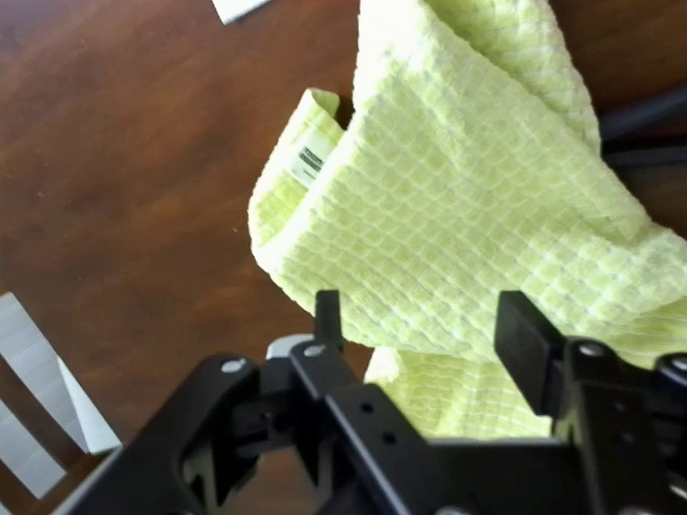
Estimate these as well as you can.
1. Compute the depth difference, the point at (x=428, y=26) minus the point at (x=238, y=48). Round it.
about -12 cm
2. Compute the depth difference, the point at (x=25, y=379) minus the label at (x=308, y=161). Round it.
about 65 cm
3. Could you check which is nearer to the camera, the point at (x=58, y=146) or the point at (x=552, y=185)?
the point at (x=552, y=185)
